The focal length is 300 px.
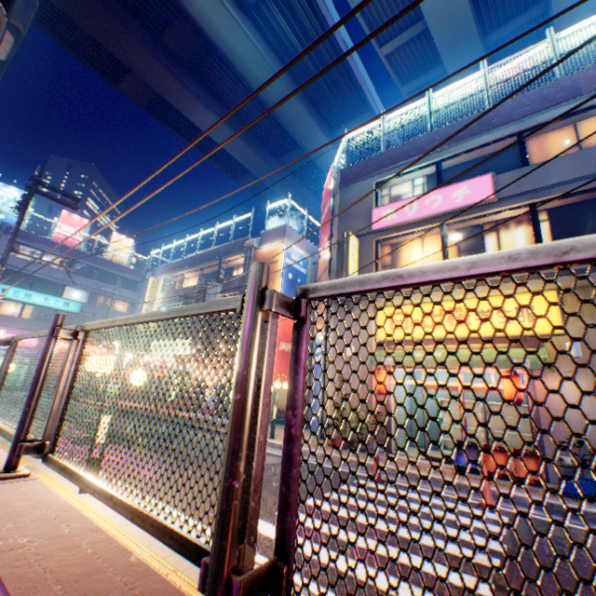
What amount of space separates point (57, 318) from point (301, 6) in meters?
26.1

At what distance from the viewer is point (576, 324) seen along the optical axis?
335 inches

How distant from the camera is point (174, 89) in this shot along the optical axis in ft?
79.2

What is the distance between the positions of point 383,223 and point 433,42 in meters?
14.7

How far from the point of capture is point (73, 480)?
2.06m

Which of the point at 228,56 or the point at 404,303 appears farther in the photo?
the point at 228,56

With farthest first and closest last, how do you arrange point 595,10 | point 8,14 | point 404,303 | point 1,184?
point 1,184 → point 595,10 → point 404,303 → point 8,14

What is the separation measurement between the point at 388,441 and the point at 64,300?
37.6 metres

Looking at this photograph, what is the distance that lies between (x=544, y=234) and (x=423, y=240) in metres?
3.86

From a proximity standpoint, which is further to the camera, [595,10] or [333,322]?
[595,10]

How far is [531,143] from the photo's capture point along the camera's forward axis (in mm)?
10906

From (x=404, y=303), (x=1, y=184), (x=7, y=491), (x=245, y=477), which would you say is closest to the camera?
(x=245, y=477)

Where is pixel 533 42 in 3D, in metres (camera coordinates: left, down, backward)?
(-15.35, -16.69, -19.45)

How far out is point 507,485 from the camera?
732 centimetres

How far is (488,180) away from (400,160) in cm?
394

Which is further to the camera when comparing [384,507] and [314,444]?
[314,444]

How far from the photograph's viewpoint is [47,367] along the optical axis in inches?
102

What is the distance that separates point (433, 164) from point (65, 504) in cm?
1453

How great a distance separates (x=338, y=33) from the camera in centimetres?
2167

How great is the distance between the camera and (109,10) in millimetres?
19391

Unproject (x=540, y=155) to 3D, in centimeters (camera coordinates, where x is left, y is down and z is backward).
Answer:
(-864, -509, -1062)

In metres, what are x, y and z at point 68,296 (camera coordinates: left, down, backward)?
(26.48, -0.16, -34.38)

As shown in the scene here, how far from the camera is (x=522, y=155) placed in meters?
10.5
